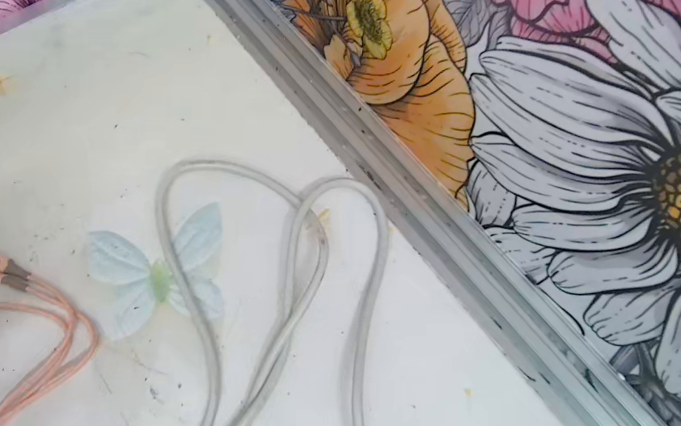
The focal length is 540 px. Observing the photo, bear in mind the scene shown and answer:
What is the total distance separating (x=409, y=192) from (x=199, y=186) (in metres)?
0.17

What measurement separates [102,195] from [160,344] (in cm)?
12.4

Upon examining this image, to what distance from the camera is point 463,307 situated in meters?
0.40

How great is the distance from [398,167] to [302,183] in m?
0.10

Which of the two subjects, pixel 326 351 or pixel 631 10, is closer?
pixel 631 10

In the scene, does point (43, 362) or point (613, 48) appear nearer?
point (613, 48)

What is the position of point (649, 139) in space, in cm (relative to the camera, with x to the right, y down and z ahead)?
(16.1, -3.7, 32.2)

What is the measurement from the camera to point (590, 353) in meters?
0.44

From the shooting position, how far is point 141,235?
1.278ft

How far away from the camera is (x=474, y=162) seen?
17.58 inches

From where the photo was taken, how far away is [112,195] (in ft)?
1.32

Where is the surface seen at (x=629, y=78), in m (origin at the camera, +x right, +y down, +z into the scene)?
(0.147, -0.066, 0.311)

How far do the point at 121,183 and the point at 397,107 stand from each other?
244mm

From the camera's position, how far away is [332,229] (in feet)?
1.34

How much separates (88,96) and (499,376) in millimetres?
379

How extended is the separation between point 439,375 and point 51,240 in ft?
0.95

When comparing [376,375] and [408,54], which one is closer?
[376,375]

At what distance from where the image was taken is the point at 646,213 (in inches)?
13.71

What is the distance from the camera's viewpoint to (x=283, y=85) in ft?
1.55

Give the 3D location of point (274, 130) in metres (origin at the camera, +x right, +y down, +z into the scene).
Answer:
(-0.058, -0.063, 0.444)

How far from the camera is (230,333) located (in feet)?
1.20

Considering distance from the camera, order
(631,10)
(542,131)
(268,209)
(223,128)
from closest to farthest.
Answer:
(631,10) < (542,131) < (268,209) < (223,128)

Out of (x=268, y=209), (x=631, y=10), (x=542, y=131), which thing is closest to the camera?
(x=631, y=10)
